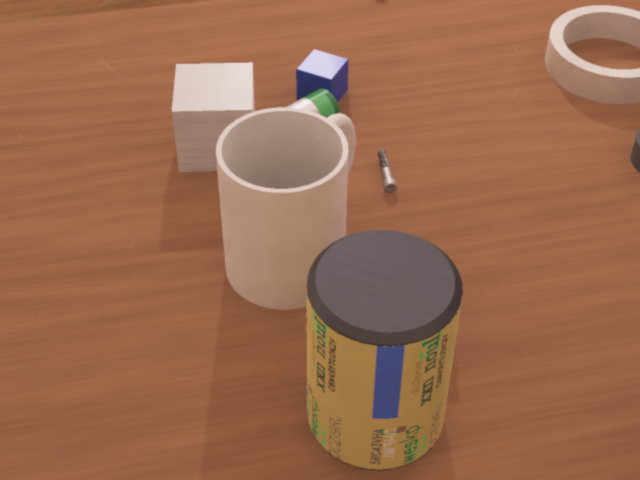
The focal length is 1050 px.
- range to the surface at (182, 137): 0.692 m
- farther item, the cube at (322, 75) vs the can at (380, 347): the cube
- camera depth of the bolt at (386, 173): 0.702 m
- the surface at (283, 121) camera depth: 0.614 m
